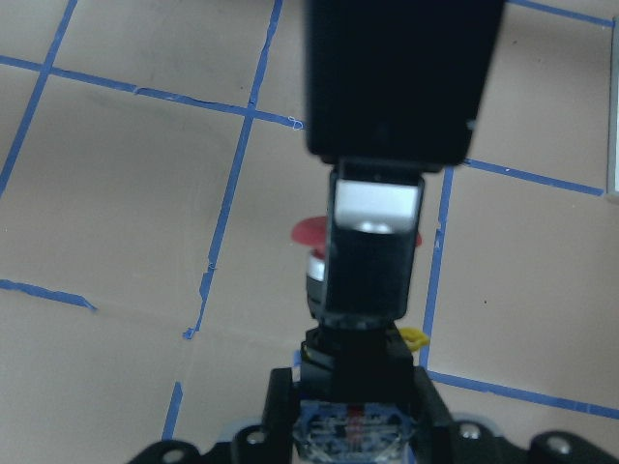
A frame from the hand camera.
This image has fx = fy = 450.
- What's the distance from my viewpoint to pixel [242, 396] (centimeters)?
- 44.9 cm
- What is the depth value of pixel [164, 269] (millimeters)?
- 473 mm
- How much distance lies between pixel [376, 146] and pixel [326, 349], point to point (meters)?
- 0.062 m
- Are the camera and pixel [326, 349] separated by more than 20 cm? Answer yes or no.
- No
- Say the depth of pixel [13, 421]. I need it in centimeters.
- 42.9 cm
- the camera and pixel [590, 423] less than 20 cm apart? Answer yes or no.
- No
